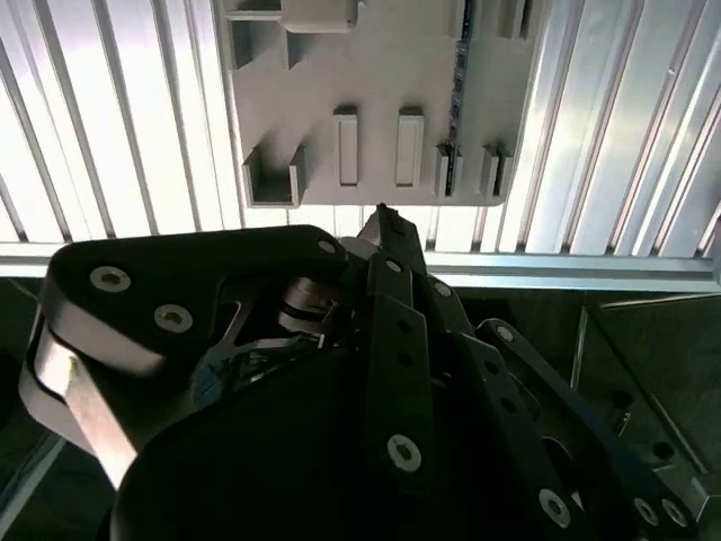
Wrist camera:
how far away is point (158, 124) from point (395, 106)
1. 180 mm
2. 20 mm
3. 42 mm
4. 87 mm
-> 1. 180 mm
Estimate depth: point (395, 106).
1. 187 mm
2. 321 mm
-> 2. 321 mm
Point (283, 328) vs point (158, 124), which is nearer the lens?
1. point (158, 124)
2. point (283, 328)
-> 2. point (283, 328)
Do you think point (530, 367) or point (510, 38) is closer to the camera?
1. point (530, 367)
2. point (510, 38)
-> 1. point (530, 367)
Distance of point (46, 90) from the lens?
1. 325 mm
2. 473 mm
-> 1. 325 mm
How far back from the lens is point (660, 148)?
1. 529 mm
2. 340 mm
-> 2. 340 mm
